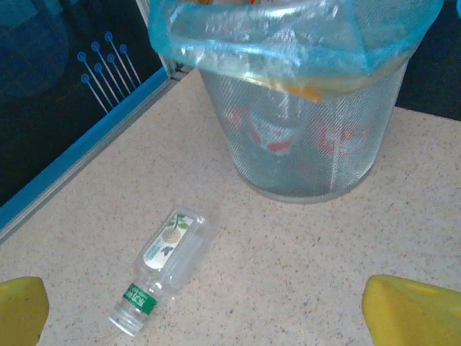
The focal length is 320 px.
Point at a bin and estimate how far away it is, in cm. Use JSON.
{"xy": [304, 137], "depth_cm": 33.9}
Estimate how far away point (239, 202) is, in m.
0.47
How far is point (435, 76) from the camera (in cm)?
43.7
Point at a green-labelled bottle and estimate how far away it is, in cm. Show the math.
Pixel: (160, 269)
Edges: (119, 328), (201, 215)
Size in pixels = √((201 − 119)² + (328 − 215)²) = 140 px
Real size ≈ 16.1 cm
Distance from the camera = focal length × real size ÷ size in pixels = 320 × 16.1 ÷ 140 = 36.8 cm
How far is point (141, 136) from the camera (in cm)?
63.4
